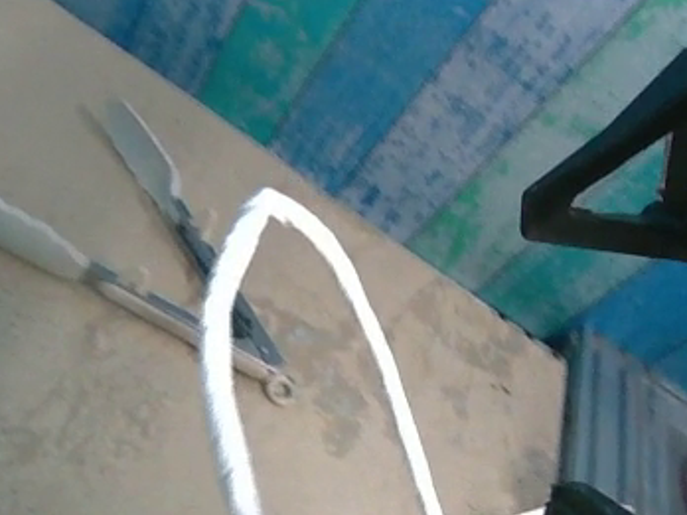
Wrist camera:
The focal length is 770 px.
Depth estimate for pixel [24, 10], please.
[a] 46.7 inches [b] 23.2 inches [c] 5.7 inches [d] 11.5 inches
b
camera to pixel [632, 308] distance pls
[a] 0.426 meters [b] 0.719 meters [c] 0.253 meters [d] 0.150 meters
b
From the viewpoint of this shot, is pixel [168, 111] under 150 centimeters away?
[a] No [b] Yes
b
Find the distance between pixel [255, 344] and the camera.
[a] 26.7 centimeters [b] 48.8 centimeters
b
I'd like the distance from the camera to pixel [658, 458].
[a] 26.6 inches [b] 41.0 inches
a
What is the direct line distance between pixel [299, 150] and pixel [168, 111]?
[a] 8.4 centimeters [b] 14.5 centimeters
b
